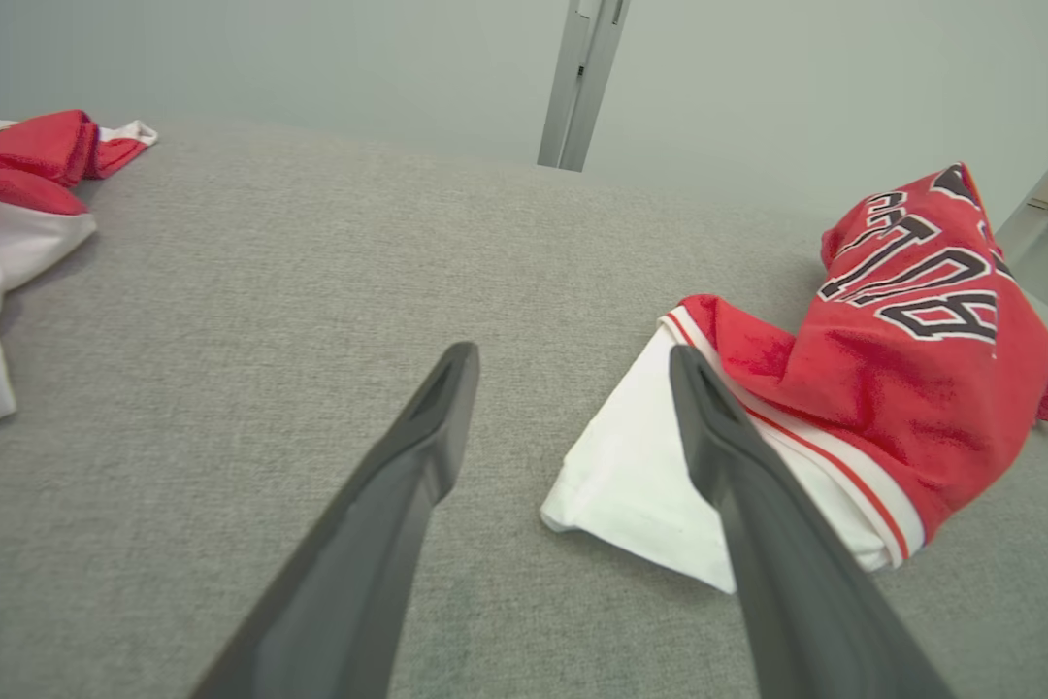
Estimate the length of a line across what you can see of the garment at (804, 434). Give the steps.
True size: about 12.9 cm
Opposite edges: (734, 307), (878, 567)
Apparent size = sqrt((878 - 734)^2 + (567 - 307)^2) = 297 px
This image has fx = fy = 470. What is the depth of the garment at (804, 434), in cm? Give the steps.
Depth = focal length * true size / apparent size = 470 * 12.9 / 297 = 20.4 cm
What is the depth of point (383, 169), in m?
0.349
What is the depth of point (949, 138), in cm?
84.5
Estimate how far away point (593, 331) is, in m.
0.254
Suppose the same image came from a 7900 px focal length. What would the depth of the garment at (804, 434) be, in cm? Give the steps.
Depth = focal length * true size / apparent size = 7900 * 12.9 / 297 = 343.1 cm
